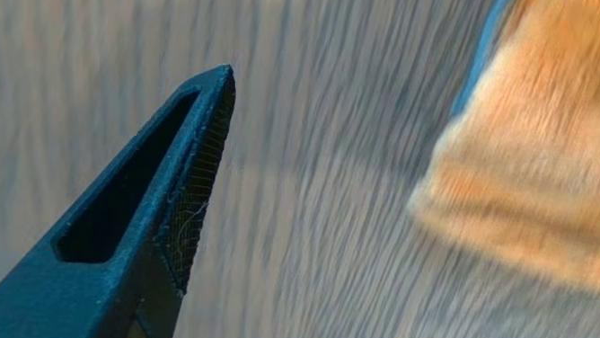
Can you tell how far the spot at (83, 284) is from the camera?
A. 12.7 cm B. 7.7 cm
B
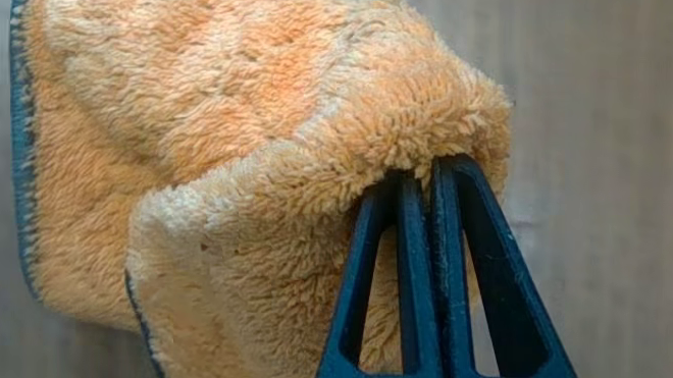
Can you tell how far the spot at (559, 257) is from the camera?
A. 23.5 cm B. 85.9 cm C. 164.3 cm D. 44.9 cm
A
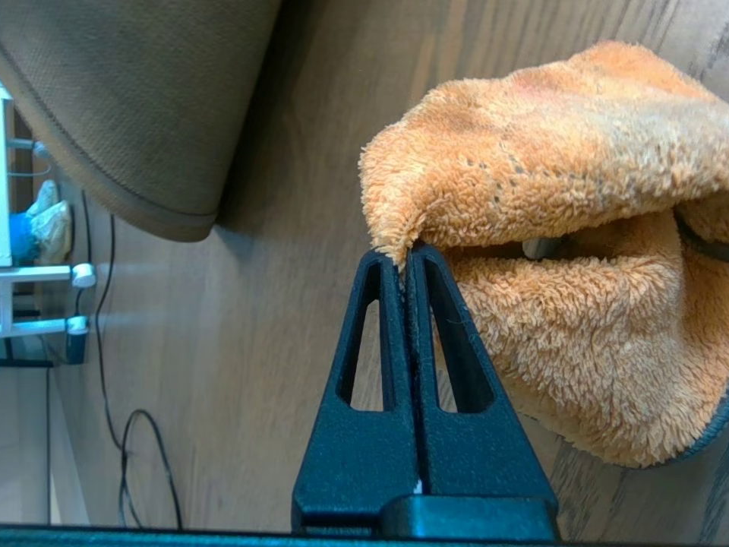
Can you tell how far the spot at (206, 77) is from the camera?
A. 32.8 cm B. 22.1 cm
A
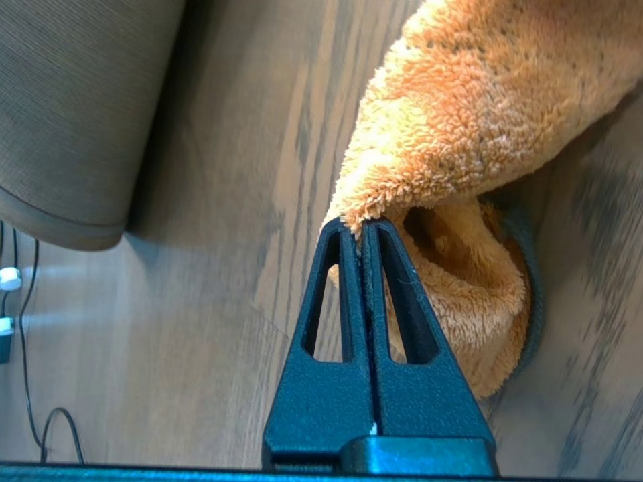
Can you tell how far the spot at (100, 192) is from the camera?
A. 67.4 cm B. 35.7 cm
B
